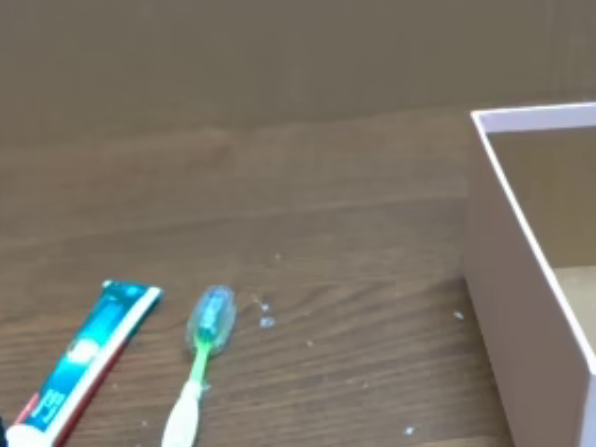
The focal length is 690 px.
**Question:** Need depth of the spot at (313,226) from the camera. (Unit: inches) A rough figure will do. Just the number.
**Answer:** 18

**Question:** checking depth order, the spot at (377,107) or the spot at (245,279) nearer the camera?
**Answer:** spot at (245,279)

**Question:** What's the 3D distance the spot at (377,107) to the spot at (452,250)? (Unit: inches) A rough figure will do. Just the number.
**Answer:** 9

